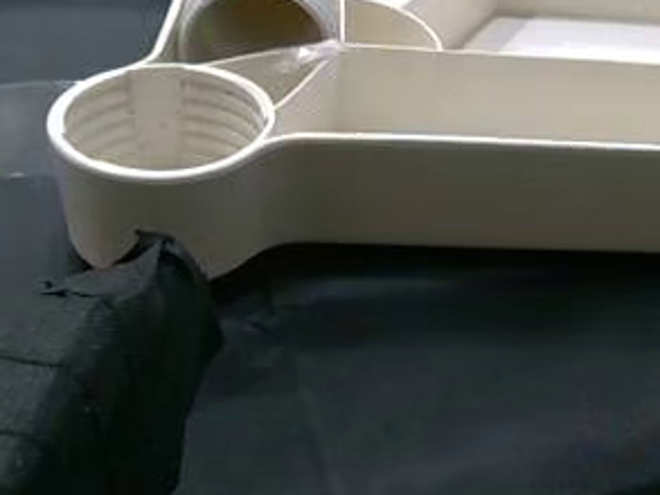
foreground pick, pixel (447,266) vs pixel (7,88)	Pixel (447,266).
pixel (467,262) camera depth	0.248 metres.
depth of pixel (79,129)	0.227 metres.
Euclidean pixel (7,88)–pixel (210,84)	0.109 metres.
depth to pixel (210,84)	0.240 metres.
